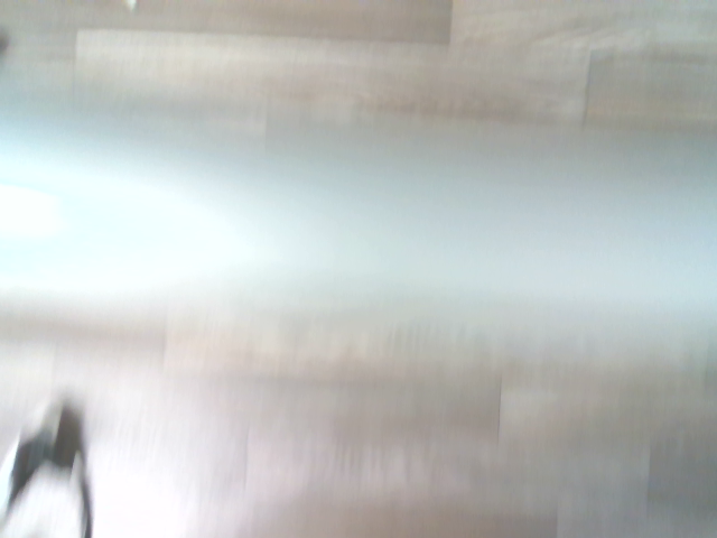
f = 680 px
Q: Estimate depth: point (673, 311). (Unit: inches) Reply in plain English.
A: Point (673, 311) is at a depth of 18.4 in.
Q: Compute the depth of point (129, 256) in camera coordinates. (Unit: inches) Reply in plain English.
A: From where the picture was taken, point (129, 256) is about 18.4 in away.
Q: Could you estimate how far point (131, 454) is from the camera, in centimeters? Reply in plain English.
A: Point (131, 454) sits 48.5 cm from the camera.
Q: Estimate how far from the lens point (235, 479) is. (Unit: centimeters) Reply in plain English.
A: The depth of point (235, 479) is 48.5 cm.
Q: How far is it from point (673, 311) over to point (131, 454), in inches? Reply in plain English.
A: The Euclidean distance from point (673, 311) to point (131, 454) measures 15.4 in.
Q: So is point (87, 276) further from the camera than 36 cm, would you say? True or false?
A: true
